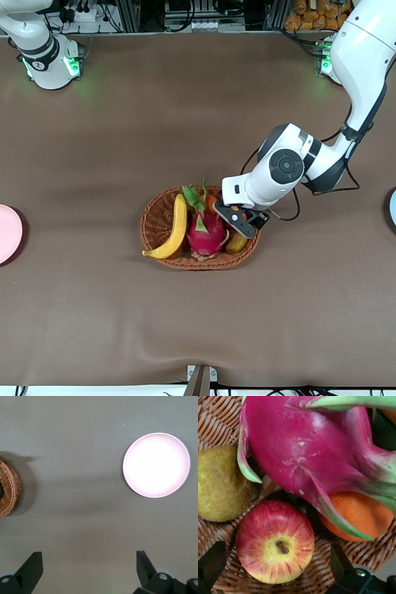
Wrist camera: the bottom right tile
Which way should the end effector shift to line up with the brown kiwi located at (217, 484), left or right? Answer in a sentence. It's left for the brown kiwi located at (217, 484).
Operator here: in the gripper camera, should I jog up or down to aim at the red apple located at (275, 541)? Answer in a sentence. The answer is up.
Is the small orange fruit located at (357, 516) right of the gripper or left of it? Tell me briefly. From what I can see, right.
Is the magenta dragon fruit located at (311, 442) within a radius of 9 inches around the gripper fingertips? Yes.
